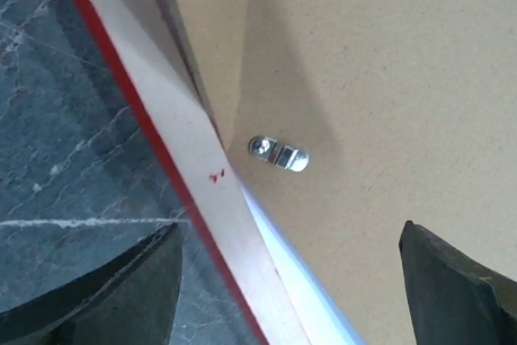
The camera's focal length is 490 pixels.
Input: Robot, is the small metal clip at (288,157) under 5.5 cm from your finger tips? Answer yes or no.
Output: yes
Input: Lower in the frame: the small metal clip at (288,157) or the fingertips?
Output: the fingertips
